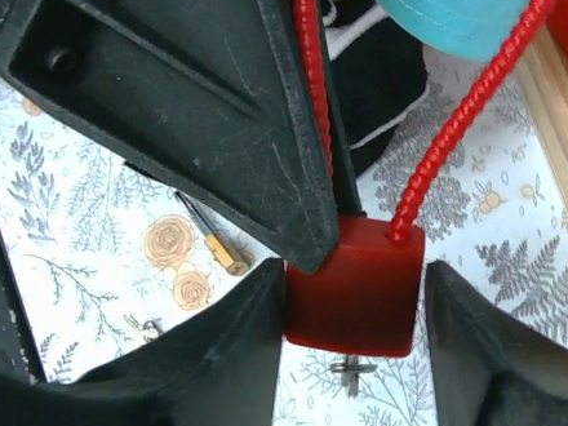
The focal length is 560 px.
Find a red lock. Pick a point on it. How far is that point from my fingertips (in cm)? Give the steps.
Where the fingertips would meet: at (355, 272), depth ≈ 14.9 cm
Red lock: at (351, 307), depth ≈ 13.2 cm
Ahead = object depth - fingertip depth = 13.2 - 14.9 = -1.7 cm
Right of the fingertips ≈ -0.1 cm
Down from the fingertips ≈ 0.6 cm
Straight-line distance = sqrt(ahead^2 + right^2 + down^2) = sqrt((-1.7)^2 + (-0.1)^2 + 0.6^2) = 1.8 cm
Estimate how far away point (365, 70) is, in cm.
32.4
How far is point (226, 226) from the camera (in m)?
0.394
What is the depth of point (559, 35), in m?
0.389
